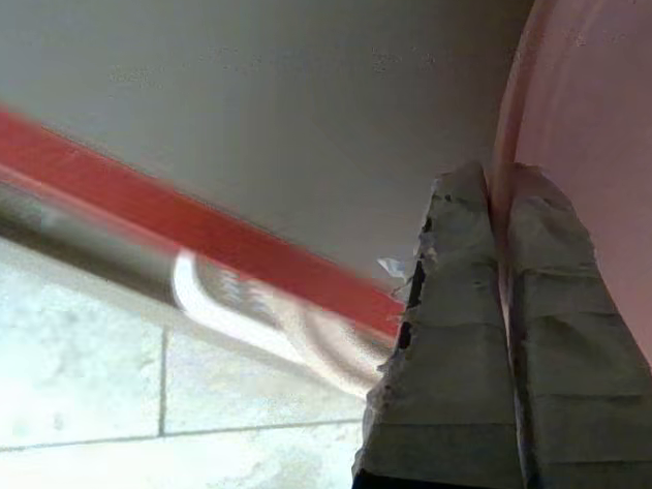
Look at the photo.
Distance of the point at (9, 73) relative to the point at (272, 60)? Use cm.
Approximately 4.1 centimeters
Not the pixel distance, the real one: how far is the point at (617, 172) from the point at (162, 9)? Use cm.
Approximately 10.3 centimeters
How far do you reckon the point at (34, 430) is from the point at (615, 358)? Use cm.
Approximately 61.4 centimeters
